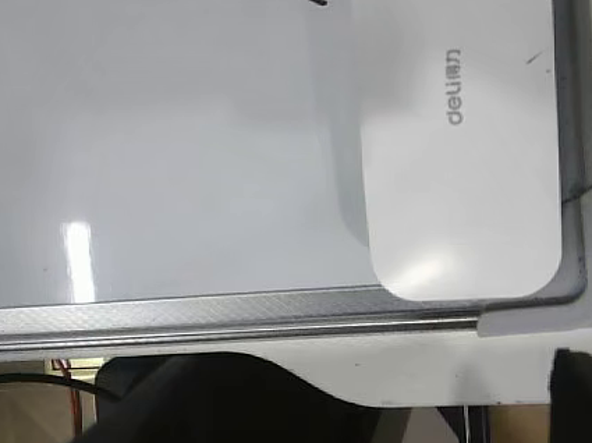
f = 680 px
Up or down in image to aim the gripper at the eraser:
Up.
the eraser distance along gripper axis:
4.1 inches.
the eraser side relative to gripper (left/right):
Right.
